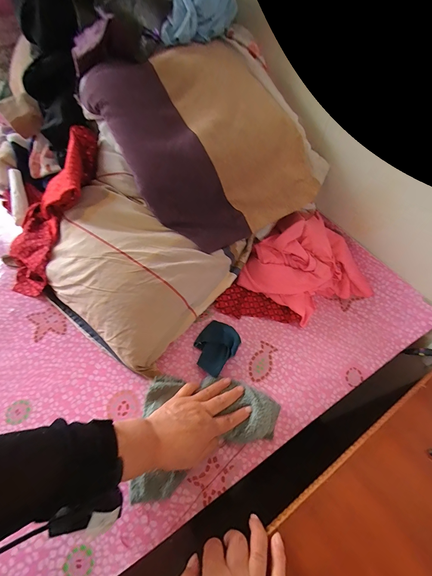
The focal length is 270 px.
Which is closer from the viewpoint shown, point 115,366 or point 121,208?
point 115,366

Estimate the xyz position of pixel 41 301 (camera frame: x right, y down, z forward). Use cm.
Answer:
(-32.1, 2.4, 49.2)

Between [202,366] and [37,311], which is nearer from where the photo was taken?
[202,366]

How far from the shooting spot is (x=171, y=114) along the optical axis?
458mm

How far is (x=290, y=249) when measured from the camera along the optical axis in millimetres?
506

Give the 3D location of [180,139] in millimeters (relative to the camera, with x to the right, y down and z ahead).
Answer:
(-60, -247, 444)

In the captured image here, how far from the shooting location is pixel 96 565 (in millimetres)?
305

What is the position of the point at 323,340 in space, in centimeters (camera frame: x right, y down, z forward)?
(19.8, 9.6, 49.0)

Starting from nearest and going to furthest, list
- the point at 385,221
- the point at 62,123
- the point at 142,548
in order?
the point at 142,548, the point at 385,221, the point at 62,123

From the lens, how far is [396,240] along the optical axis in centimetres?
46.7

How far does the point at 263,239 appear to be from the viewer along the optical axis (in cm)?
54.5

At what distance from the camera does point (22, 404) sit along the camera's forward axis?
0.39 metres

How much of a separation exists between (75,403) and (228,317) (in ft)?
0.92

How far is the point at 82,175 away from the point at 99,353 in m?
0.33

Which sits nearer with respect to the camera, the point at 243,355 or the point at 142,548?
the point at 142,548

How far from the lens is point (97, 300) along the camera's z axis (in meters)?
0.41

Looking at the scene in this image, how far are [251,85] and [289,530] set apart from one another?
26.07 inches

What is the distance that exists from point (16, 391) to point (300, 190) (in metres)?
0.57

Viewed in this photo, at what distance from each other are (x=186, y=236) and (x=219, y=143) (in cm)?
16.3

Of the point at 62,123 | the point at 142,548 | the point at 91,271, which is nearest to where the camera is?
the point at 142,548

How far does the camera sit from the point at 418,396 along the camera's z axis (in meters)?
0.40

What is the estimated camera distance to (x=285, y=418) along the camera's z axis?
411 mm

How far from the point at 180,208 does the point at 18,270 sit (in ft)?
1.16
